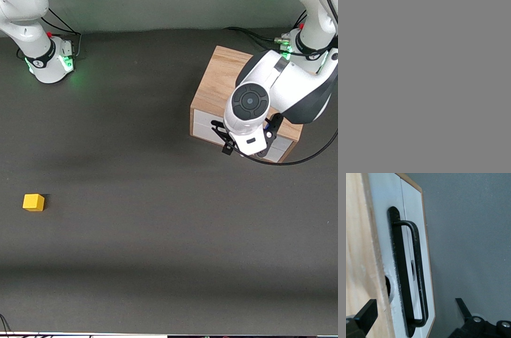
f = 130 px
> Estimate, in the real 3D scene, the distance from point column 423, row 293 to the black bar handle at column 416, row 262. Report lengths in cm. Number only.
4.9
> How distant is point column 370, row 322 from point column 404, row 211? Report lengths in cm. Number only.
17.2
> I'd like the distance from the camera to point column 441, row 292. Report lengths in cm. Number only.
36.5
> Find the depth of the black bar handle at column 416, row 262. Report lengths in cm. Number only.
18.8
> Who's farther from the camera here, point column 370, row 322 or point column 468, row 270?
point column 468, row 270
